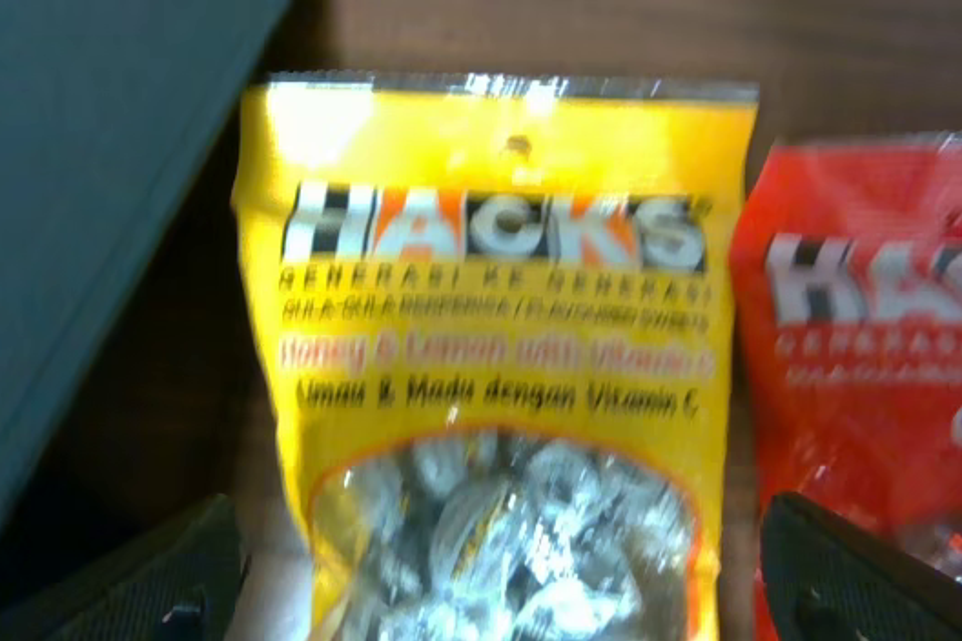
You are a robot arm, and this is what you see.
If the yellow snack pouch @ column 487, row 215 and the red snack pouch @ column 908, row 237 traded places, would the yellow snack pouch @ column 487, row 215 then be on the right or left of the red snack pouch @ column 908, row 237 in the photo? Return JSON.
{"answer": "right"}

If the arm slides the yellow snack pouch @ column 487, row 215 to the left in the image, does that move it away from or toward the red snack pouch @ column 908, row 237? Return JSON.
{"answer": "away from"}

